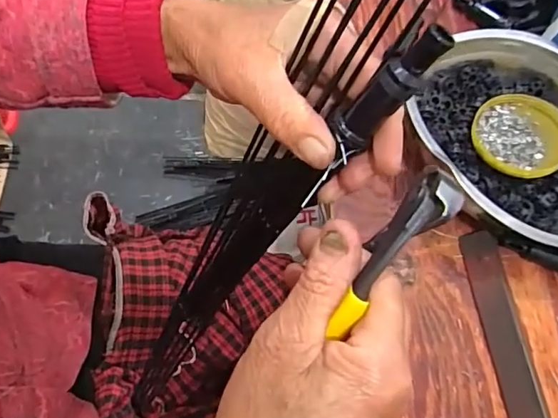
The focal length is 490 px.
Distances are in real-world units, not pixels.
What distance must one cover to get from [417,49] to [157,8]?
0.487ft

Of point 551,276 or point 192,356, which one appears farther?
point 192,356

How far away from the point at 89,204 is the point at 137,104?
86.2 cm

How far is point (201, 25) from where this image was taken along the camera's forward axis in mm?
264

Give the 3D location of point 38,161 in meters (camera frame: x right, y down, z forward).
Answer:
(-0.618, -0.123, 1.233)

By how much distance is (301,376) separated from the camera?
19.5cm

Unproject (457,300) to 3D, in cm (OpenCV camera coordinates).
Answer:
(15.0, 7.7, 42.2)

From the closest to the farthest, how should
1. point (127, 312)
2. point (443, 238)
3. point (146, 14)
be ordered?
point (146, 14), point (443, 238), point (127, 312)

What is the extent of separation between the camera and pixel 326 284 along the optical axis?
0.211m

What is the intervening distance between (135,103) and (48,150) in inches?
11.32

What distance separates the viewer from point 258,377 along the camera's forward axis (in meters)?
0.198

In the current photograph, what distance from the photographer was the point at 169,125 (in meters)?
1.362

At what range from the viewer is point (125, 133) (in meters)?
1.347

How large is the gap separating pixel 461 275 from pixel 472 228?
0.150ft

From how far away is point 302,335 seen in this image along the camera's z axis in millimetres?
204

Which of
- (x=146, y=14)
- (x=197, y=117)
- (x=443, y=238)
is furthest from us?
(x=197, y=117)

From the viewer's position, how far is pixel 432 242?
43.7 cm

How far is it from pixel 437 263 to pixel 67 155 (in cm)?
108.6

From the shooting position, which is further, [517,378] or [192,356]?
[192,356]

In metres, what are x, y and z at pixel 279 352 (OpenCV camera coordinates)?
(0.000, 0.059, 0.200)

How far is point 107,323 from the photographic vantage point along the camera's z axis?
50.5 cm

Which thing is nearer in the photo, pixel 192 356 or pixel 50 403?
pixel 50 403
